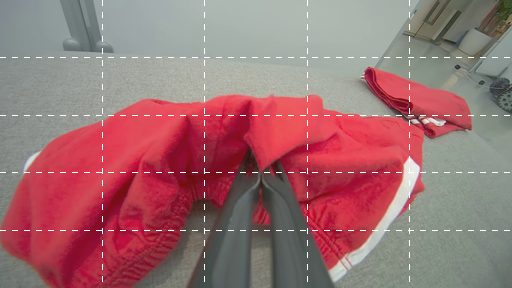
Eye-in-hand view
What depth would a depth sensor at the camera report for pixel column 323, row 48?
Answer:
653 mm.
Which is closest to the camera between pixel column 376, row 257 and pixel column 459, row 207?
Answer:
Pixel column 376, row 257.
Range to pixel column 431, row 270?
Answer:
169 mm.
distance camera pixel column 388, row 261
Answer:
161 mm.
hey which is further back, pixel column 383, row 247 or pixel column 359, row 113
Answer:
Pixel column 359, row 113.
